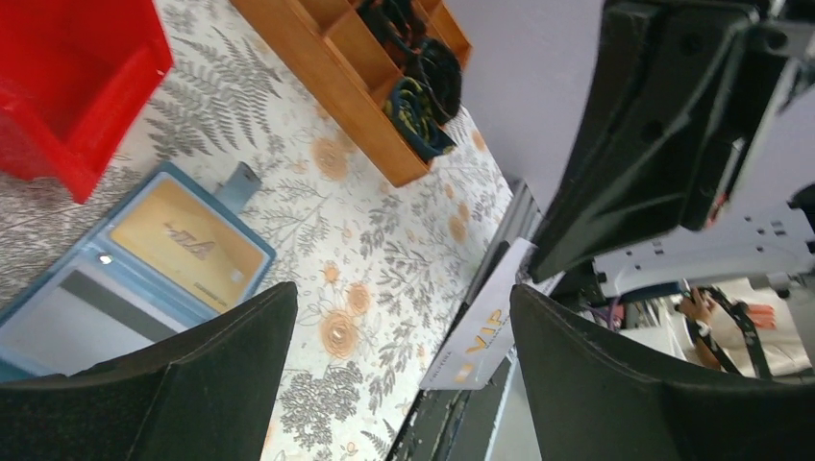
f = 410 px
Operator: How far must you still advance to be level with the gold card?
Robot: 90 mm
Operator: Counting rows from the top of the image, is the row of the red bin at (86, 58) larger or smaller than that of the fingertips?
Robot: smaller
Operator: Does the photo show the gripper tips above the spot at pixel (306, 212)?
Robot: no
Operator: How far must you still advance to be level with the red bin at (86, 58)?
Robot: 172 mm
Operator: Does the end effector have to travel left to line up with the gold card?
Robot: yes
